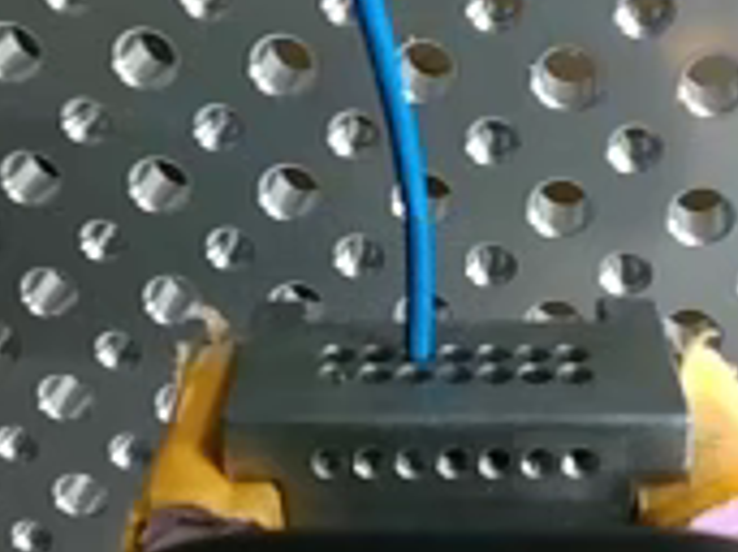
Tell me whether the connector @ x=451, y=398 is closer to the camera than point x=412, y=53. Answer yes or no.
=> Yes
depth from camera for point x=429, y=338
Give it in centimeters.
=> Approx. 12.1 cm
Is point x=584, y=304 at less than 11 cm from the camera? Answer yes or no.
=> No
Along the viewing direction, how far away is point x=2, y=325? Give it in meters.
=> Approx. 0.217 m
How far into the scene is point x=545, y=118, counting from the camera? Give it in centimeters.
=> Approx. 18.1 cm
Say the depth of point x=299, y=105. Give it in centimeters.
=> Approx. 18.7 cm
